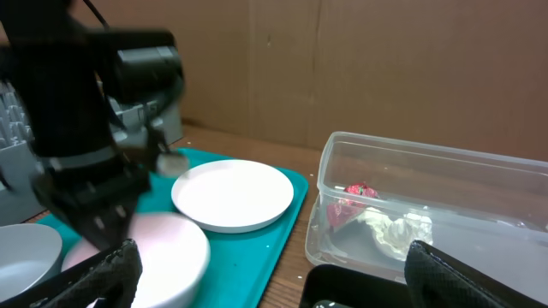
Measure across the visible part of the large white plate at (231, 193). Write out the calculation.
True size ≈ 17.8 cm
Edges: (172, 196), (292, 196)
Size in the image = 292 - 172 = 120 px
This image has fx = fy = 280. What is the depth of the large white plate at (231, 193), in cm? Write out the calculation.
Distance from the camera = focal length · true size / size in the image = 280 · 17.8 / 120 = 41.5 cm
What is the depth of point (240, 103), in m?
0.66
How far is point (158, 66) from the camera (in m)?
0.24
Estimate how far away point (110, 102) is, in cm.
25.8
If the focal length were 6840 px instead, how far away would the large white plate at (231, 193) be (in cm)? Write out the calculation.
Distance from the camera = focal length · true size / size in the image = 6840 · 17.8 / 120 = 1014.6 cm
